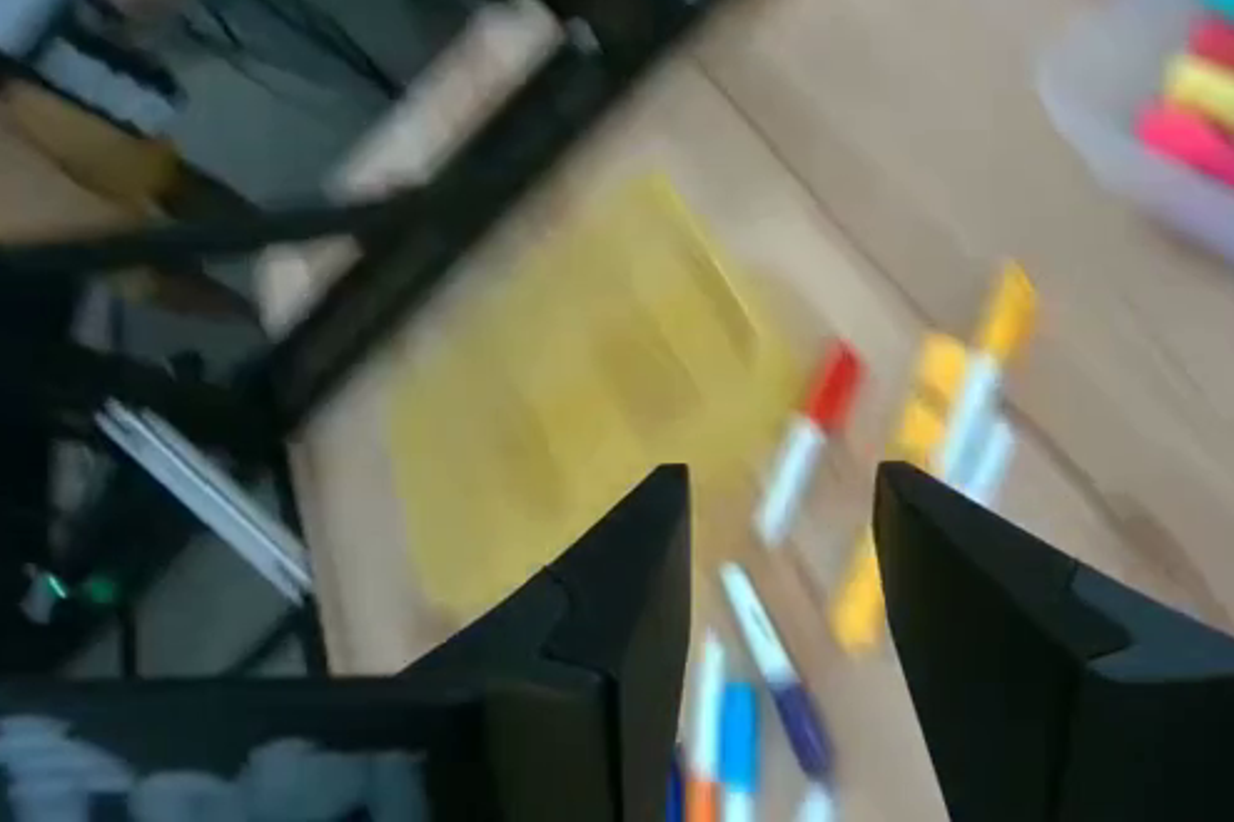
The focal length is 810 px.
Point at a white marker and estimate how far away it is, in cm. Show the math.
Location: (821, 414)
Endpoints: (760, 535), (852, 353)
Size in pixels = sqrt((852 - 760)^2 + (535 - 353)^2) = 204 px
Real size: about 8.7 cm
Depth = focal length * real size / size in pixels = 810 * 8.7 / 204 = 34.5 cm
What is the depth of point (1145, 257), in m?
0.30
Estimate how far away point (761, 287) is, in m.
0.39
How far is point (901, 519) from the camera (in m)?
0.09
